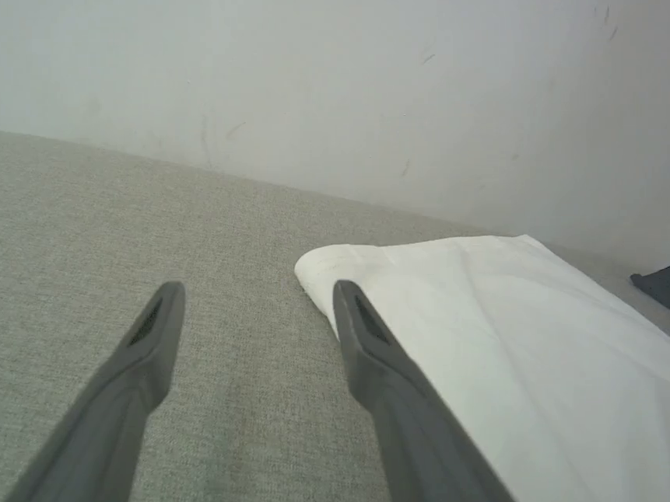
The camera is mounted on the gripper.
### The point at (114,475) is how far from the camera?
A. 57 millimetres
B. 27 millimetres
A.

### Work out how far the pale wall @ (243,46) is from the camera's viewpoint.
A. 616 millimetres
B. 1423 millimetres
C. 406 millimetres
D. 937 millimetres
C.

### What's the depth to the point at (598,95)?
A. 119 millimetres
B. 484 millimetres
C. 240 millimetres
B.

### Camera distance of the point at (36,104)?
A. 418 millimetres
B. 825 millimetres
A.

### Roughly how far is the pale wall @ (243,46) from the point at (114,475) in the actual scene?
A. 939 millimetres
B. 443 millimetres
C. 1990 millimetres
B.

